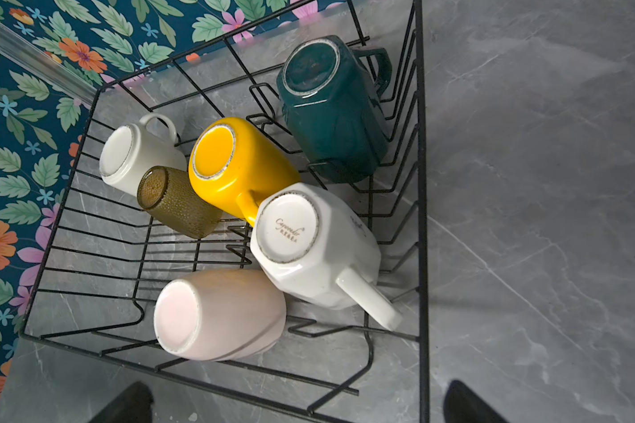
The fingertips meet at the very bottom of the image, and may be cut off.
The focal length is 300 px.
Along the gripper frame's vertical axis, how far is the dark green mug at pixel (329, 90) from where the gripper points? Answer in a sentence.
Move the gripper 2.9 inches up.
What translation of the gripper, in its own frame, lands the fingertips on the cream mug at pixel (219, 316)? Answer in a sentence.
Move 2.2 inches left, 3.0 inches down and 4.7 inches forward.
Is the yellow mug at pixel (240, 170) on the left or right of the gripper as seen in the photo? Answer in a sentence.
The answer is left.
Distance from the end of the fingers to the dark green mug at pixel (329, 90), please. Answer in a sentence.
The gap is 7.4 inches.
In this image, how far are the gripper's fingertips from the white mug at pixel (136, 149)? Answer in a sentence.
I'd put it at 14.6 inches.
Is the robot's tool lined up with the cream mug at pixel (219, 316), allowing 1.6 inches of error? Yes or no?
No
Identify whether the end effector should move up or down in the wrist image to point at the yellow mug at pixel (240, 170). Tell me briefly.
Up, as the camera sees it.
